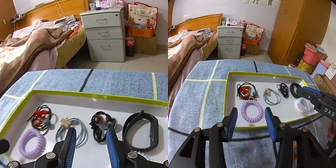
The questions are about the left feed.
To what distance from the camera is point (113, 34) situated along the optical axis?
1.151 metres

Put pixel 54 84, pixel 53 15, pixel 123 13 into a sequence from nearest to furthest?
pixel 54 84 < pixel 123 13 < pixel 53 15

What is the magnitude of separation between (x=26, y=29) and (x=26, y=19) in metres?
0.318

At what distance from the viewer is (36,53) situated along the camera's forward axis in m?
0.729

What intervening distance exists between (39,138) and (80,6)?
1630 mm

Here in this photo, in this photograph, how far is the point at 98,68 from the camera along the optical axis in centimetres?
132.3

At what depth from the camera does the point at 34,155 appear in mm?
167

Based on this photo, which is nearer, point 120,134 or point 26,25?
point 120,134

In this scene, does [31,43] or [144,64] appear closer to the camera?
[31,43]

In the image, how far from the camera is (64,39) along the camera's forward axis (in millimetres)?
1070

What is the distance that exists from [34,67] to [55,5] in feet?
4.338

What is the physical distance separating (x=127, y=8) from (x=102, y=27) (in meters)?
0.447

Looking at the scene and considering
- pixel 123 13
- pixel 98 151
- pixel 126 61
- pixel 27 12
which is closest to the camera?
pixel 98 151

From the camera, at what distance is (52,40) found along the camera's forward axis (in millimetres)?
1020

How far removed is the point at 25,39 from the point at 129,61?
3.794ft

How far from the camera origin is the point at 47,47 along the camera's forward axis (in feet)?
2.720

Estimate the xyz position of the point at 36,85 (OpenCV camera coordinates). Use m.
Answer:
(-0.135, 0.002, 0.338)

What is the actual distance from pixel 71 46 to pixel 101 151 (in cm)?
104.8

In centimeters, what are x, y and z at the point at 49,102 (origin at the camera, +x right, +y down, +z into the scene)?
(-7.5, 3.9, 26.5)

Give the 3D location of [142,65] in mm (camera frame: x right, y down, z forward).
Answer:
(607, -206, 1212)

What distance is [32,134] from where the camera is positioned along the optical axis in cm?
20.1

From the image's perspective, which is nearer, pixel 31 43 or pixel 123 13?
pixel 31 43

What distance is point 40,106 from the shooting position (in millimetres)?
263
